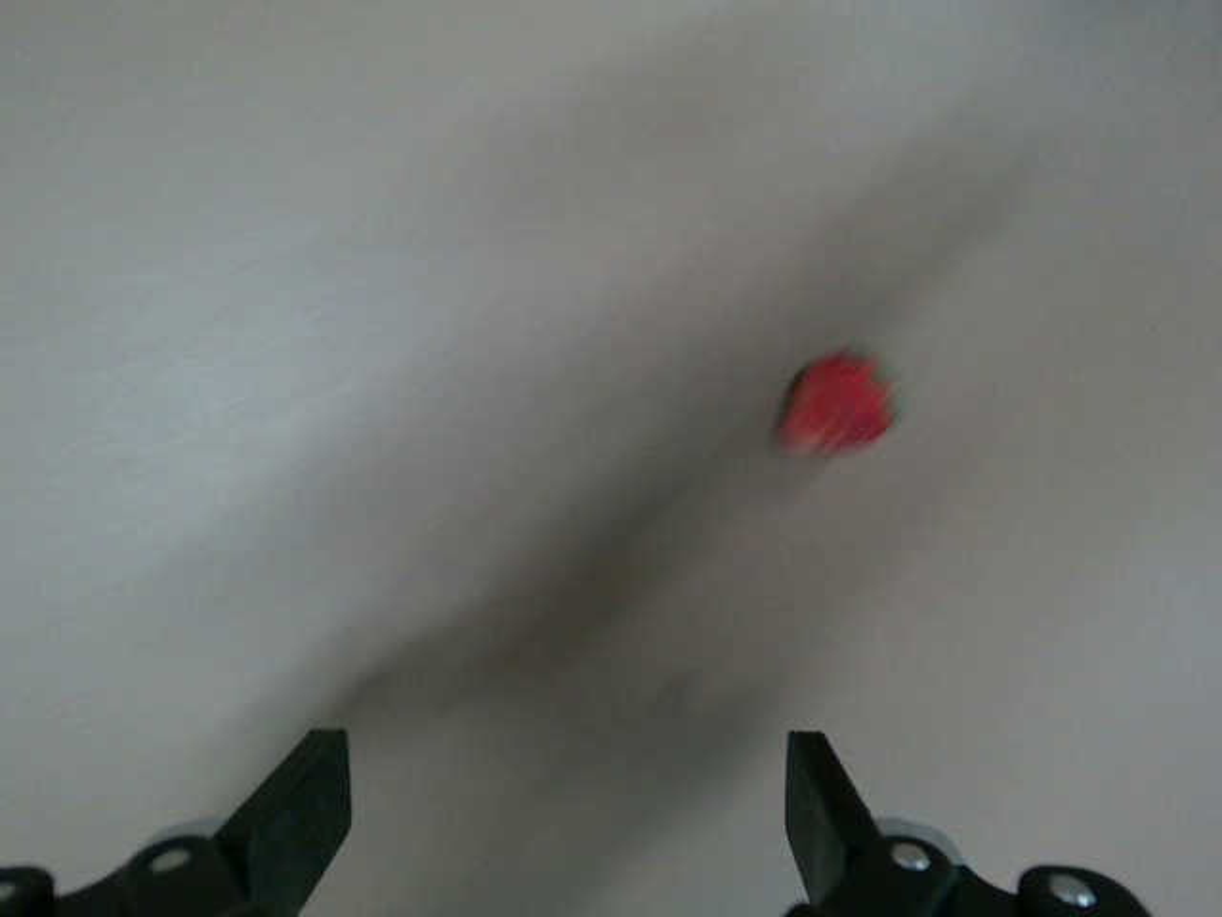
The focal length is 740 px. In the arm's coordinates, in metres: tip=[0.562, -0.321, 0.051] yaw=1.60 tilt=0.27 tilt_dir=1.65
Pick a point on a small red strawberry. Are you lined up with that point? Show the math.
Small red strawberry: pixel (837, 409)
Going straight down, the gripper lands at: (531, 665)
Error right in the image ≈ 0.095 m
Error up in the image ≈ 0.073 m
Image right, in the arm's axes = (cos(yaw), sin(yaw)) = (cos(1.60), sin(1.60)) = (-0.029, 1.000)
Image up, in the arm's axes = (-sin(yaw), cos(yaw)) = (-1.000, -0.029)
Move = error right × image right + error up × image up = 0.095 × (-0.029, 1.000) + 0.073 × (-1.000, -0.029) = (-0.076, 0.093) m
New position = tip + move = (0.562, -0.321) + (-0.076, 0.093) = (0.486, -0.228) m
Length of the move = √((-0.076)² + 0.093²) = 0.120 m
Lined up (within 0.02 m)? 0.120 ≥ 0.02, so no
